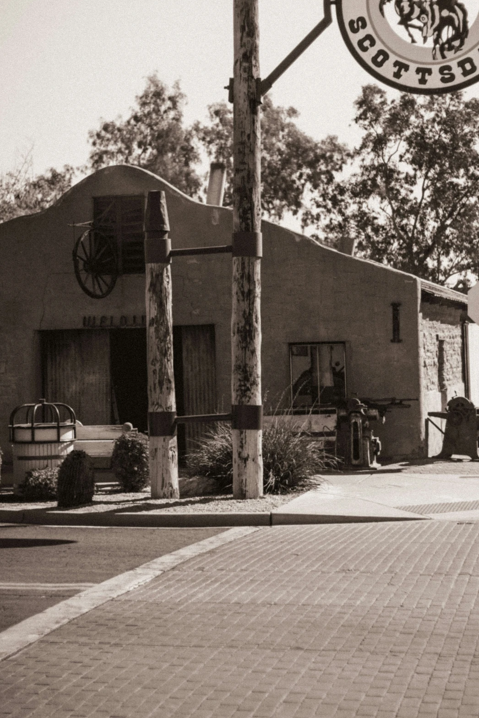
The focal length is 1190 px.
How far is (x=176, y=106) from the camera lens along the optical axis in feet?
158

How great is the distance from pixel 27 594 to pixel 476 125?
109 feet

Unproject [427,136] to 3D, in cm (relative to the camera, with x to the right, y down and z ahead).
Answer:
(629, -746, 3950)

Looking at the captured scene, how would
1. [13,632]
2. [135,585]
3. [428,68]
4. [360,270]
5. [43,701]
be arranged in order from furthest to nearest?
[360,270], [428,68], [135,585], [13,632], [43,701]

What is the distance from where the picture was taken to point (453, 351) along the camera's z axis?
23.6m

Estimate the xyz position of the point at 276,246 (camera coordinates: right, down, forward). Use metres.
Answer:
(0.60, -1.79, 18.90)

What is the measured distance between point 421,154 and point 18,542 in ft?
102

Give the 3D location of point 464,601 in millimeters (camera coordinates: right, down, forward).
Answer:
(1509, 1624, 8065)

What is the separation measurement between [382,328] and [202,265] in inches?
123

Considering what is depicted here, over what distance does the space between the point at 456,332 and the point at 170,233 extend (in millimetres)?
7495

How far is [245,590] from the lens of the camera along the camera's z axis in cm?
857

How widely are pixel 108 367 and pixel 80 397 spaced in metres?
0.69

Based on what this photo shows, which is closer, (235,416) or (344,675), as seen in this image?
(344,675)

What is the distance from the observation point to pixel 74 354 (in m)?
20.0

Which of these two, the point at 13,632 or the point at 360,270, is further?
the point at 360,270

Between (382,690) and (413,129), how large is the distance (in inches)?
1388

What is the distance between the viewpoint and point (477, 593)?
832 centimetres

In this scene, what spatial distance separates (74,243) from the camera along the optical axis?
779 inches

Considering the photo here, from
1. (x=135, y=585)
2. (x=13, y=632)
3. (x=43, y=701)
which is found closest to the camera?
(x=43, y=701)

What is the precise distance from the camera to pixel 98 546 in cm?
1078

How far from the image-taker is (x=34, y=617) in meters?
7.72

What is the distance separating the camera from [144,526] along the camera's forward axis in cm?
1250
